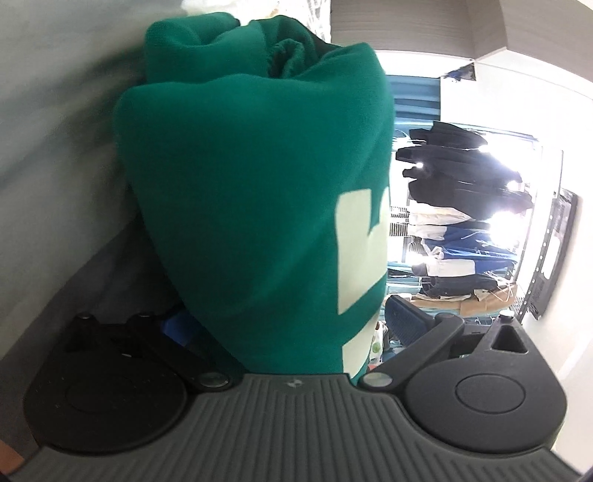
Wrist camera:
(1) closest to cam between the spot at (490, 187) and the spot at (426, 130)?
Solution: The spot at (490, 187).
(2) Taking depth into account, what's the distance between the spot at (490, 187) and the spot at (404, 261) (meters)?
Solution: 1.19 metres.
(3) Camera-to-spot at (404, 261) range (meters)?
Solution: 2.31 metres.
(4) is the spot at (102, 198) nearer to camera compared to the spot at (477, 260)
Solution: Yes.
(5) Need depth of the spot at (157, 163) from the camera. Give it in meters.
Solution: 0.07 metres.
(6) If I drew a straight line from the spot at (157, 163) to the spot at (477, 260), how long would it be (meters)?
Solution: 1.60 metres.
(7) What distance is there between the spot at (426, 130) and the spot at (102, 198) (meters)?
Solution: 1.95 metres.
